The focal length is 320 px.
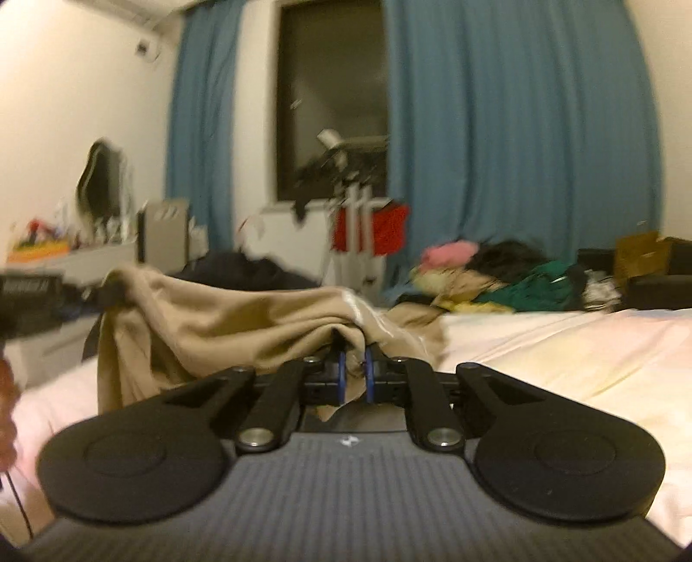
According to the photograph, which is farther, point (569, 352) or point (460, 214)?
point (460, 214)

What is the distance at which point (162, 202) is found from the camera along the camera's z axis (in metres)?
1.26

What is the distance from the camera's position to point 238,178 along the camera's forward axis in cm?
186.9

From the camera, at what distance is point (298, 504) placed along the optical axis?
0.04 metres

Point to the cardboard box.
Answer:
[640, 251]

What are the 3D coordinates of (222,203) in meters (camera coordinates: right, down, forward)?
(-0.808, -0.423, 1.861)

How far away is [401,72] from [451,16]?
48.3cm

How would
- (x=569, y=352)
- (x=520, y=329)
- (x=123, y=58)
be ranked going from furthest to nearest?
(x=123, y=58) → (x=520, y=329) → (x=569, y=352)

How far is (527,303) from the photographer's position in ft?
3.39

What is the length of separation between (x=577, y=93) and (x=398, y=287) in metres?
1.46

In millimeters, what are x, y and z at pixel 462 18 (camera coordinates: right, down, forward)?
(599, -1375, 1262)

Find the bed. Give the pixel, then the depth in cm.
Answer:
(541,346), 43.5 cm

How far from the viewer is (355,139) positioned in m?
1.75

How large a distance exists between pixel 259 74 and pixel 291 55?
242 mm

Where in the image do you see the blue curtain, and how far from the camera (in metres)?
[519,130], 1.341 metres

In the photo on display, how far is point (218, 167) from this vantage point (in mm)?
1825

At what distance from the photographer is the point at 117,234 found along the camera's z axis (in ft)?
4.80

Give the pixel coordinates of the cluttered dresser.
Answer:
(65, 255)

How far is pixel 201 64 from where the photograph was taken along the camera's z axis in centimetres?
167.3

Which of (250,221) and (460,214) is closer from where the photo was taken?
(460,214)

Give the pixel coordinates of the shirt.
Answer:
(225, 320)

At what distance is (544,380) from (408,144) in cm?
134.2
